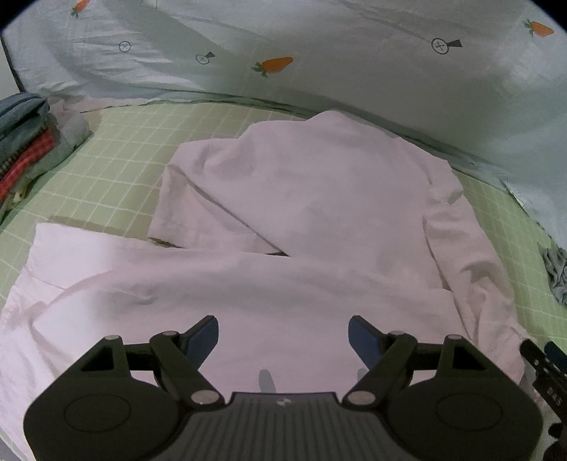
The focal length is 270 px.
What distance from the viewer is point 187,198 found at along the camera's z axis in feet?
0.991

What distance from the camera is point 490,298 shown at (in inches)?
11.38

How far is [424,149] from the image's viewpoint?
417 mm

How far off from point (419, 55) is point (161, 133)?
423 mm

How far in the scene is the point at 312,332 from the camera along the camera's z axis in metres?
0.244

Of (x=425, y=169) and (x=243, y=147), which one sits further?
(x=425, y=169)

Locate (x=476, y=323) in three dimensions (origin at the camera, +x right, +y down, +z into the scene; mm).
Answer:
(245, 86, 270)

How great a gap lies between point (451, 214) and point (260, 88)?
37.7 centimetres

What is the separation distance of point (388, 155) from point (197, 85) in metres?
0.368

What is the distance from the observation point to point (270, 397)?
6.0 cm

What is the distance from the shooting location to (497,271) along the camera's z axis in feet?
0.967

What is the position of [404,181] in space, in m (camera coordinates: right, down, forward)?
(0.185, -0.120, 0.376)

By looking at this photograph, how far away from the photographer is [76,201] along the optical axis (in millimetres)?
288

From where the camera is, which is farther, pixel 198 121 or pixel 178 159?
pixel 198 121

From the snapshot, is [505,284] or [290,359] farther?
[505,284]

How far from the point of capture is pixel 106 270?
0.806ft

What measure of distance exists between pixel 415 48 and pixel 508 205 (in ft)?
1.245

